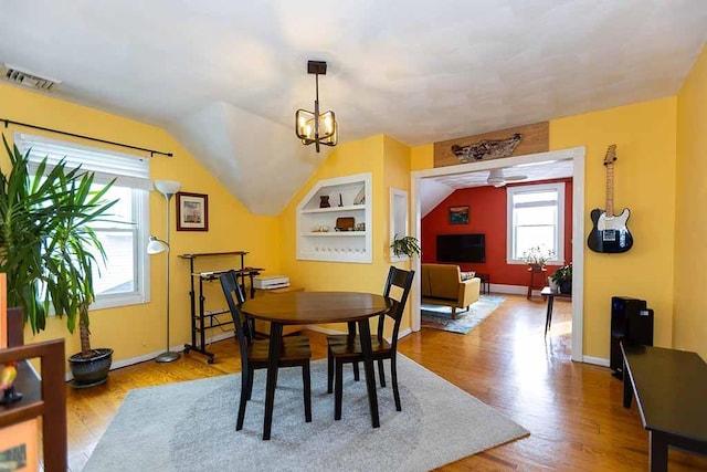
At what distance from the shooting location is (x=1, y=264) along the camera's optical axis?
89.3 inches

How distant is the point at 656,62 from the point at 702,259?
4.62 ft

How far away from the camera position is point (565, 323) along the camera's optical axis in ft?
15.5

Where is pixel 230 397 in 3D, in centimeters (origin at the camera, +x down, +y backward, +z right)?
(124, -253, -95)

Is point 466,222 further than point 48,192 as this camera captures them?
Yes

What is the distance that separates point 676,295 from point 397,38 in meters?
3.13

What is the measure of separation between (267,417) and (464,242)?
22.0ft

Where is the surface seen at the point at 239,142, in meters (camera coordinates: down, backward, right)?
(-0.98, -3.42, -1.19)

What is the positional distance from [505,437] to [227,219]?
11.9 ft

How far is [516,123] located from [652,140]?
45.6 inches

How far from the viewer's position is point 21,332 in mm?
1046

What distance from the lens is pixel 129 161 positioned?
3311mm

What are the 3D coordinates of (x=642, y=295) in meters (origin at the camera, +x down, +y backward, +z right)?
(0.55, -3.02, 2.66)

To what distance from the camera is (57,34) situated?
2.01 meters

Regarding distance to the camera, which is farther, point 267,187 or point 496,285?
point 496,285

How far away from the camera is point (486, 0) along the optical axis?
5.70ft

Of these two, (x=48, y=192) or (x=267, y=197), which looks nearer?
(x=48, y=192)

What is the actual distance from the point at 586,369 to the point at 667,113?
95.3 inches

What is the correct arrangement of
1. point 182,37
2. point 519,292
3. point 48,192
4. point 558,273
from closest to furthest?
point 182,37 → point 48,192 → point 558,273 → point 519,292

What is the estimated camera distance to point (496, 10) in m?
1.81

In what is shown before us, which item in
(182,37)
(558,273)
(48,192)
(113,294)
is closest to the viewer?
(182,37)

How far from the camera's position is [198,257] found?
3.76 metres

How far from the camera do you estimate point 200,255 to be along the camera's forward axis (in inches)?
145
